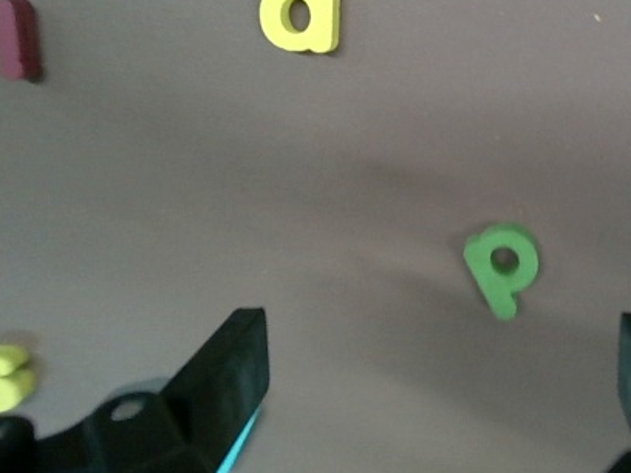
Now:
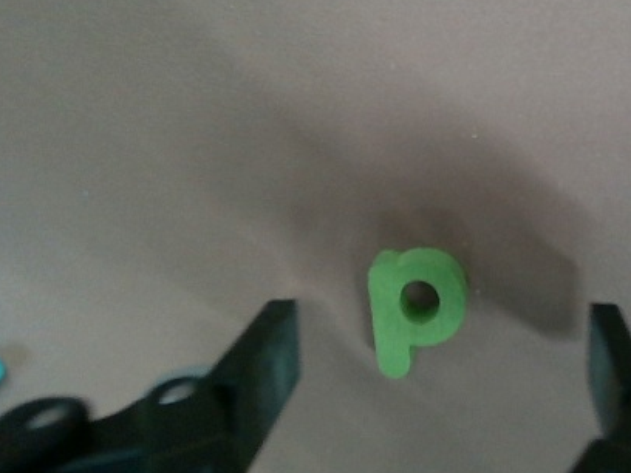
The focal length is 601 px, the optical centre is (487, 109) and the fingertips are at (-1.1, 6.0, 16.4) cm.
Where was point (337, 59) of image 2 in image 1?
[387, 122]
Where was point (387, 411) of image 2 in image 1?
[513, 345]
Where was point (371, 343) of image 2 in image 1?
[483, 300]
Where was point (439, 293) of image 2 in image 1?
[515, 251]
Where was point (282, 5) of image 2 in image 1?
[339, 103]
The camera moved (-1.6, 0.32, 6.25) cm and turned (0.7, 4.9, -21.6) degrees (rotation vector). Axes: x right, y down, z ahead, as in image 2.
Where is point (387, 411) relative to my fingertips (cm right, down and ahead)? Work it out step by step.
In image 1: (513, 345)
Lens distortion: small
Corrected for the turn = (513, 345) rotated by (-0.7, -4.9, 21.6) degrees = (372, 338)
Shift in y = 338 − 411 = -73 px
Pixels from centre = 338 − 109 = 229 px
Depth = (focal length × move down − pixels from centre × move ahead) / shift = (601 × 0.32 − 229 × 6.25) / (-73) = (192.32 − 1431.25) / (-73) = -1238.93 / (-73) = 17.0 cm
Right of the camera ≈ -2.9 cm
Down from the camera ≈ 8.7 cm
Offset = (right, down, depth) − fingertips = (-2.9, 8.7, 17.0) − (-1.1, 6.0, 16.4) = (-1.8, 2.7, 0.6) cm
Would closing now pinch that exact spot? no
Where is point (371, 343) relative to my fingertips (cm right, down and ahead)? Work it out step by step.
In image 1: (483, 300)
Lens distortion: small
Corrected for the turn = (483, 300) rotated by (-0.7, -4.9, 21.6) degrees = (360, 285)
Shift in y = 285 − 343 = -58 px
Pixels from centre = 285 − 109 = 176 px
Depth = (focal length × move down − pixels from centre × move ahead) / shift = (601 × 0.32 − 176 × 6.25) / (-58) = (192.32 − 1100) / (-58) = -907.68 / (-58) = 15.6 cm
Right of the camera = (x − centre x) × depth / focal length = (371 − 487) × 15.6 / 601 = -3.0 cm
Down from the camera = (y − centre y) × depth / focal length = (343 − 109) × 15.6 / 601 = 6.1 cm
Offset = (right, down, depth) − fingertips = (-3.0, 6.1, 15.6) − (-1.1, 6.0, 16.4) = (-1.9, 0.1, -0.8) cm
Would closing now pinch that exact spot? yes
